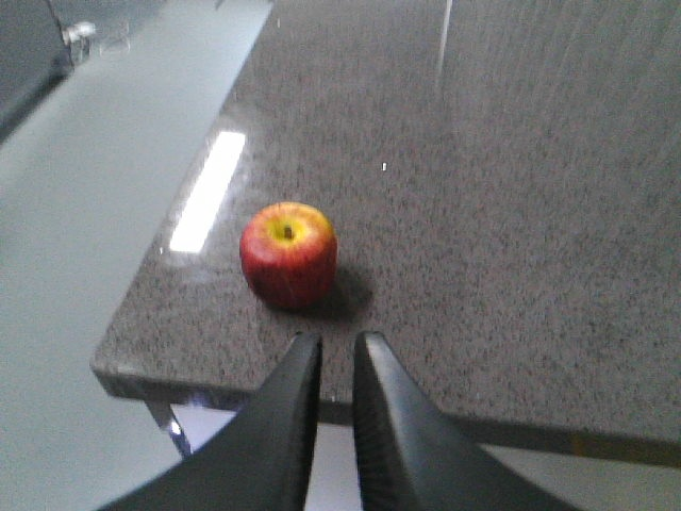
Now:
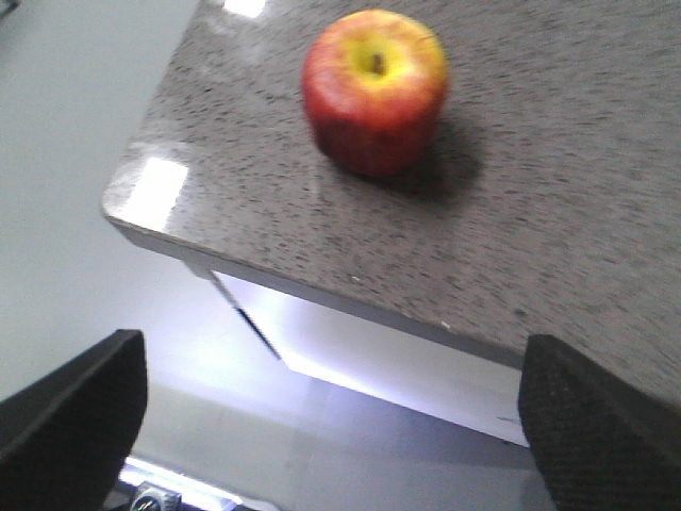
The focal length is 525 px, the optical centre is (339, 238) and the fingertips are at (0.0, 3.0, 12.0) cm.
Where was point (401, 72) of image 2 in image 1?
[303, 235]
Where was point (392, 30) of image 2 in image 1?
[294, 212]
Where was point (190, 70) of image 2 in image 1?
[158, 263]
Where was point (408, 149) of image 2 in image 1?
[314, 282]
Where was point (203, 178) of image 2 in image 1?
[171, 331]
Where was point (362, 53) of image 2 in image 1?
[277, 228]
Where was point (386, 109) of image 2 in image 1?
[295, 256]
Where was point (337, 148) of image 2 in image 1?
[267, 290]
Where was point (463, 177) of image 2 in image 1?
[362, 302]
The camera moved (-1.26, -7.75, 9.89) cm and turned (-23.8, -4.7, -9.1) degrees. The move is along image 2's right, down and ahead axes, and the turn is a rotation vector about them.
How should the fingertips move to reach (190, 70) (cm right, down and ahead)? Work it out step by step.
Match in image 1: (158, 263)
Lens distortion: small
With the camera's turn undone = (158, 263) rotated by (23.8, 4.7, 9.1) degrees = (209, 10)
Shift in y = 10 - 70 = -60 px
Pixels from centre = 10 - 238 = -228 px
Depth = (focal length · move down - pixels from centre · move ahead) / shift = (525 · (-7.75) - (-228) · 9.89) / (-60) = (-4068.75 - (-2254.92)) / (-60) = -1813.83 / (-60) = 30.2 cm
Right of the camera = (x - centre x) · depth / focal length = (190 - 339) · 30.2 / 525 = -8.6 cm
Down from the camera = (y - centre y) · depth / focal length = (70 - 238) · 30.2 / 525 = -9.7 cm
Offset = (right, down, depth) - fingertips = (-8.6, -9.7, 30.2) - (0.0, 3.0, 12.0) = (-8.6, -12.7, 18.2) cm
Between the fingers? no
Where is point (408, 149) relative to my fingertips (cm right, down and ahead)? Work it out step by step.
Match in image 1: (314, 282)
Lens distortion: small
With the camera's turn undone = (314, 282) rotated by (23.8, 4.7, 9.1) degrees = (369, 57)
Shift in y = 57 - 149 = -92 px
Pixels from centre = 57 - 238 = -181 px
Depth = (focal length · move down - pixels from centre · move ahead) / shift = (525 · (-7.75) - (-181) · 9.89) / (-92) = (-4068.75 - (-1790.09)) / (-92) = -2278.66 / (-92) = 24.8 cm
Right of the camera = (x - centre x) · depth / focal length = (408 - 339) · 24.8 / 525 = 3.3 cm
Down from the camera = (y - centre y) · depth / focal length = (149 - 238) · 24.8 / 525 = -4.2 cm
Offset = (right, down, depth) - fingertips = (3.3, -4.2, 24.8) - (0.0, 3.0, 12.0) = (3.3, -7.2, 12.8) cm
Between the fingers? no
